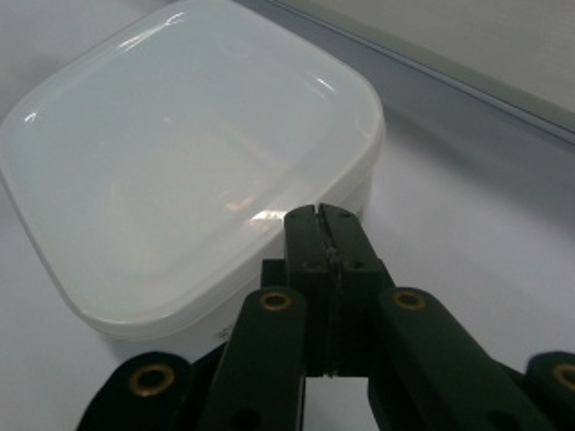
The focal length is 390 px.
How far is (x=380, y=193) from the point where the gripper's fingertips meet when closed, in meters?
0.077

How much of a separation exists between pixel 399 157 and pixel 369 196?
0.026 meters

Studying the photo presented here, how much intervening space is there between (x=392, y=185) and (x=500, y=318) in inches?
2.74

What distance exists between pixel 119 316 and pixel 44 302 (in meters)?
0.070

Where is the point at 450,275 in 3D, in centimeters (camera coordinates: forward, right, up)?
(15.4, 6.4, -2.4)

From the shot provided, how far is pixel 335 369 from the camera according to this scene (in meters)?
0.081

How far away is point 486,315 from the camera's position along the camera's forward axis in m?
0.145

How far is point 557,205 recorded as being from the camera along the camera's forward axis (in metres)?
0.161

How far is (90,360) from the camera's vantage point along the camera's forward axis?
0.163 metres

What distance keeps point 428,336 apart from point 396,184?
0.124m

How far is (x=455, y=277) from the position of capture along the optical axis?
0.154 metres

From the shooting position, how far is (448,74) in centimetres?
19.5

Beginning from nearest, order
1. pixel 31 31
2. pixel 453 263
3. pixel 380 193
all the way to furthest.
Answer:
pixel 453 263 < pixel 380 193 < pixel 31 31

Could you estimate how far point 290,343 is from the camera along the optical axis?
0.062 m

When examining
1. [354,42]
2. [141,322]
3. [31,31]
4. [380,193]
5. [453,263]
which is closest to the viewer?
[141,322]

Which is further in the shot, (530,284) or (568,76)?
(568,76)

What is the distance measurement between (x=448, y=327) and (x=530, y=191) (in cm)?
12.9

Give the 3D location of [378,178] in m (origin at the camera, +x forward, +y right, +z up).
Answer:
(0.183, 0.042, 0.017)

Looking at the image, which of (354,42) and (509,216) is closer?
(509,216)

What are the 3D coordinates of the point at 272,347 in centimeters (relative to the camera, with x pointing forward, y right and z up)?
(6.1, -0.2, -2.1)

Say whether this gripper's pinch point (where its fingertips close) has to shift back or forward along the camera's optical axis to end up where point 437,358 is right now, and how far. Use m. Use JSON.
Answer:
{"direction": "back", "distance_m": 0.054}

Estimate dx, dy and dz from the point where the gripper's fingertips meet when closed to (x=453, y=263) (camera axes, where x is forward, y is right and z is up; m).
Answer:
(0.044, 0.059, -0.011)

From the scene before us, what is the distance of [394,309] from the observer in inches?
2.79

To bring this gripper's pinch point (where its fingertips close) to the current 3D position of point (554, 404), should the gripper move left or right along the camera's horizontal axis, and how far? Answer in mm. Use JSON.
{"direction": "right", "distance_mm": 29}

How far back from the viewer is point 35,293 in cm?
18.4

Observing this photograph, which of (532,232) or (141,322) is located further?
(532,232)

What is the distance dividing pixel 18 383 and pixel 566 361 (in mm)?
195
